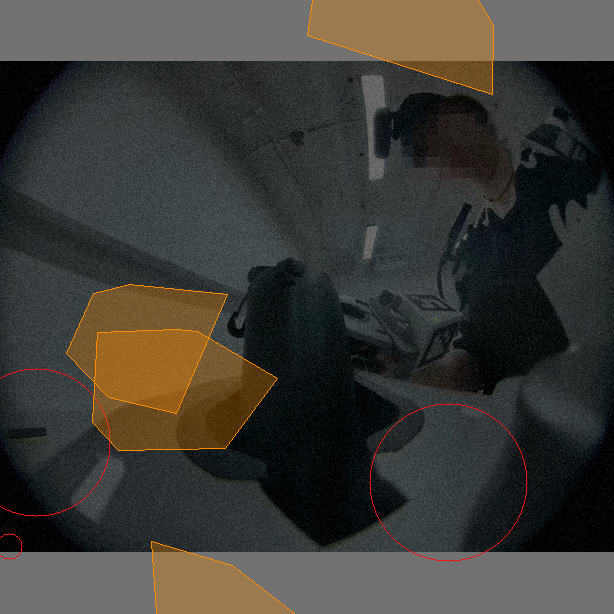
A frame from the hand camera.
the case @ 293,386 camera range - 0.07 metres
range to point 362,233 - 2.71 metres
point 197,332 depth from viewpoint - 0.80 metres
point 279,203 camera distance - 1.95 metres
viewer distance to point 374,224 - 2.33 metres
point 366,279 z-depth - 3.85 metres
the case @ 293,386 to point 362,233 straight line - 3.29 metres
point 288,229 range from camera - 2.38 metres
